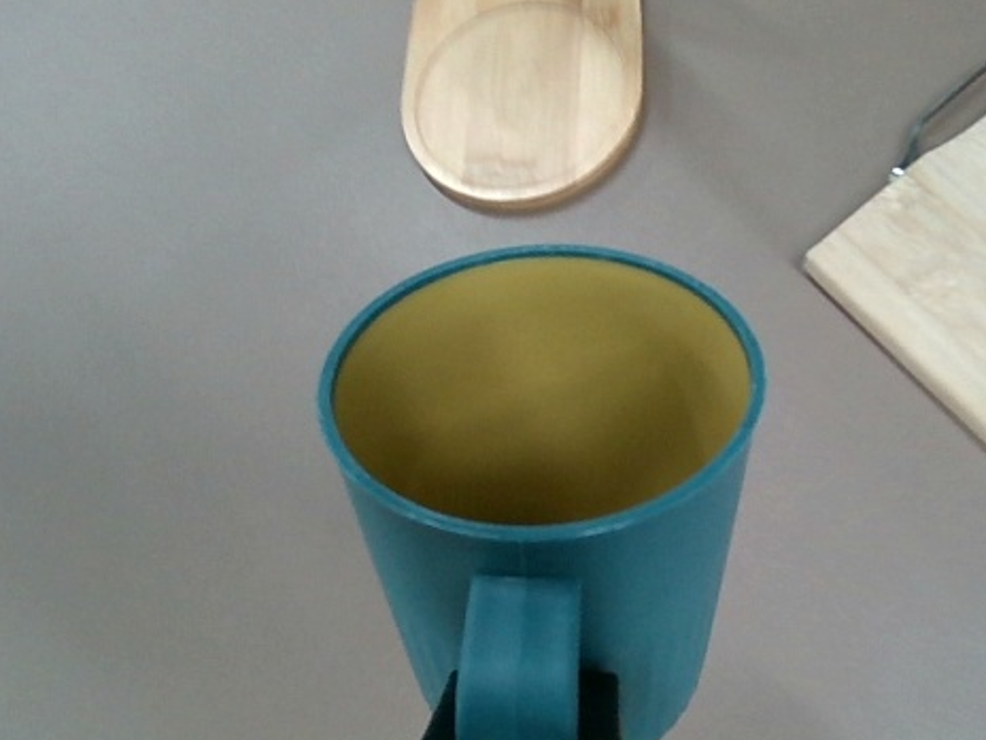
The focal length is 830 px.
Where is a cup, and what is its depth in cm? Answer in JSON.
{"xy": [540, 411], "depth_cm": 19.0}
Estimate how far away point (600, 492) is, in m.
0.202
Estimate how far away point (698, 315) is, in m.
0.161
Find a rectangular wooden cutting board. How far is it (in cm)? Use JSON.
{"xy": [980, 260], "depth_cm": 38.5}
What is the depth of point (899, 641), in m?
0.367
